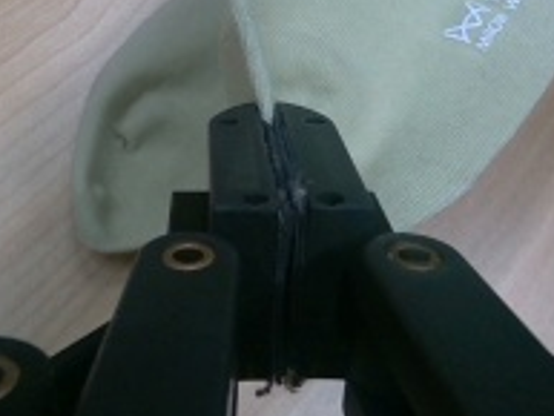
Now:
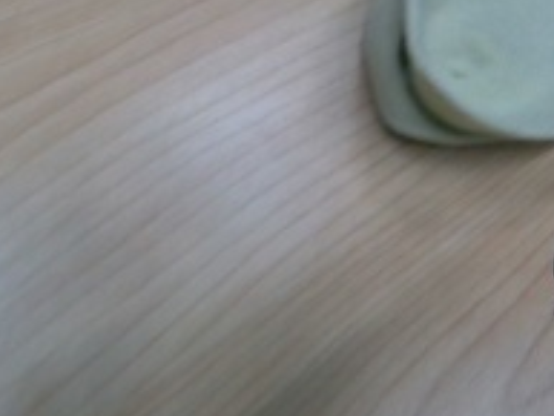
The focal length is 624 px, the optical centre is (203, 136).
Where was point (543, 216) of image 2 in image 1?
hidden
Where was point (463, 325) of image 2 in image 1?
out of view
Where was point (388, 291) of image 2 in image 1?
out of view
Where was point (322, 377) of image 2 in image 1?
out of view
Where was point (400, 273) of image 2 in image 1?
hidden
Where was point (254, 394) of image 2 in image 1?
out of view
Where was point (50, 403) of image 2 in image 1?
out of view
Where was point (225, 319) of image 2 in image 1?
out of view
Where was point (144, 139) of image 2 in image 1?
out of view
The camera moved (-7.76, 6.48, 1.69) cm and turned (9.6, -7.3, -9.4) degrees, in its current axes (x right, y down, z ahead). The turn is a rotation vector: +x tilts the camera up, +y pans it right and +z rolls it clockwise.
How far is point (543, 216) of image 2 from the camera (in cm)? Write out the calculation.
Match in image 1: hidden, so can't triangulate
Estimated depth ≈ 15.6 cm
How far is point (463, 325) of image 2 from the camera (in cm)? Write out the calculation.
Match in image 1: out of view, so can't triangulate
Estimated depth ≈ 13.7 cm
